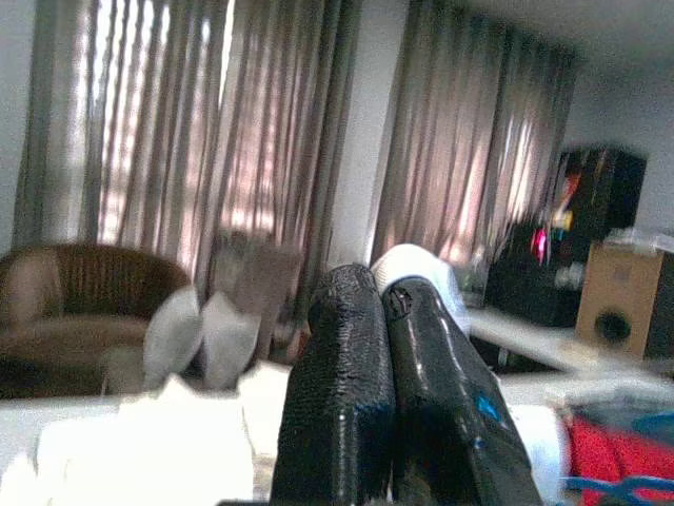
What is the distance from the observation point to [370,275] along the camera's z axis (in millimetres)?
89

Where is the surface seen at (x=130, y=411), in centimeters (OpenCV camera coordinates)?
(-25.8, 18.9, 52.4)

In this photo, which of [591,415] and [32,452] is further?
[591,415]

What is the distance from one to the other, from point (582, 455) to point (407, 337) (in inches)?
23.21

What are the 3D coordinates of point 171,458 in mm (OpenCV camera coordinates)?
(-175, 207, 442)

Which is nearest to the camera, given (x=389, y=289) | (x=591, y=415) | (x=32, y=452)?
(x=389, y=289)

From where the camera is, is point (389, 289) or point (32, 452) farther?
point (32, 452)

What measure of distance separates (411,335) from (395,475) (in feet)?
0.069

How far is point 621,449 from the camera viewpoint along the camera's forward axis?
1.773ft

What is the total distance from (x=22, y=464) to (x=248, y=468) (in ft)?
0.687

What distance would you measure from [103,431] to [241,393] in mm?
194

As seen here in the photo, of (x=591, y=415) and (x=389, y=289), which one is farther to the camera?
(x=591, y=415)

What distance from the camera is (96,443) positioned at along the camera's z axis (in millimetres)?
443

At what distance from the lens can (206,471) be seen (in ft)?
1.417

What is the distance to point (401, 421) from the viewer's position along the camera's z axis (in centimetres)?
6.2

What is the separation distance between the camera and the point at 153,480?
0.399 metres

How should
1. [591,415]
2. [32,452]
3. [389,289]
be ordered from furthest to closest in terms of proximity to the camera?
1. [591,415]
2. [32,452]
3. [389,289]

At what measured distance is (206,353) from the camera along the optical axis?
128.2cm

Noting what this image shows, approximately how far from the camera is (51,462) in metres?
0.400

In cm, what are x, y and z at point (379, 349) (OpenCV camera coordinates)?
(0.6, 1.4, 6.7)

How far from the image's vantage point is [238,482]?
1.415 feet

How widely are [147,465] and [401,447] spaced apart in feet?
1.467
